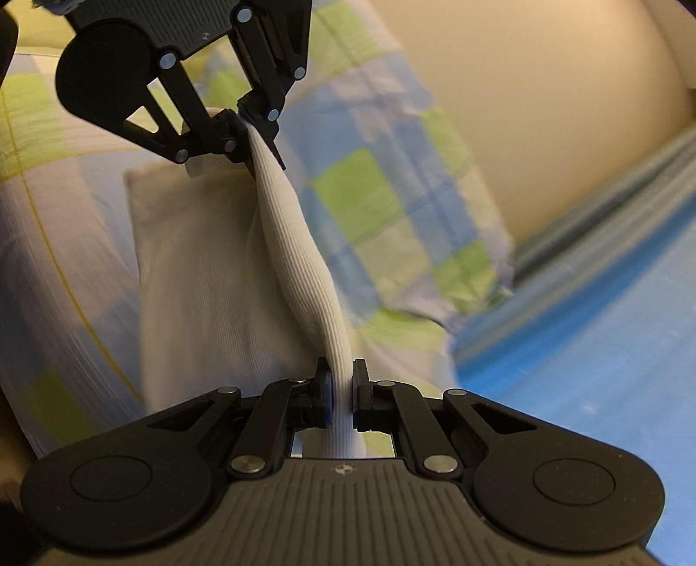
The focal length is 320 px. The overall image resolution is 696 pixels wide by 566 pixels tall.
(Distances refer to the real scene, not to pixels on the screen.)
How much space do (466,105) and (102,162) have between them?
0.953m

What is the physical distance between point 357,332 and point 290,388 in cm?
61.1

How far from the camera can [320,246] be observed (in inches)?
27.80

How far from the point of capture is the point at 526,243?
935 millimetres

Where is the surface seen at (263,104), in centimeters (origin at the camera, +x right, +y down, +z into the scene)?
(-4.4, -10.0, 14.5)

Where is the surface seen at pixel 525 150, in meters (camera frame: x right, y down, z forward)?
(0.586, -0.476, 0.869)

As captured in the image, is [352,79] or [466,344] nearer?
[352,79]

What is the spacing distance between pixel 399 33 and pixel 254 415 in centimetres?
105.7

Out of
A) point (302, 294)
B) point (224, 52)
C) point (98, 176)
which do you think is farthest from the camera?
point (224, 52)

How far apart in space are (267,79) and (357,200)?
55.4 cm

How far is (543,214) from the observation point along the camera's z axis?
95.5cm

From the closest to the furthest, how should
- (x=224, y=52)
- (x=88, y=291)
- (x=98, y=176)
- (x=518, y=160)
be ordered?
(x=88, y=291) → (x=98, y=176) → (x=224, y=52) → (x=518, y=160)

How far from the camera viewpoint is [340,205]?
673mm

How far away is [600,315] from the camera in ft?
1.866

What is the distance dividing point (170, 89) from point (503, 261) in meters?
0.829

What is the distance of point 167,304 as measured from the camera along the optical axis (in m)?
0.165

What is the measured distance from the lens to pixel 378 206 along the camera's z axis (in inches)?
26.82

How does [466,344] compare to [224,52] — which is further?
[466,344]

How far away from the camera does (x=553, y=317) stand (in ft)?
2.211

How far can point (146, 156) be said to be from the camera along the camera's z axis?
0.317 metres

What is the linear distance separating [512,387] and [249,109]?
699 mm

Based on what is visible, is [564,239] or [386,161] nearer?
[386,161]

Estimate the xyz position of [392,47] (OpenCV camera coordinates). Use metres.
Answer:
(0.102, -0.560, 0.567)
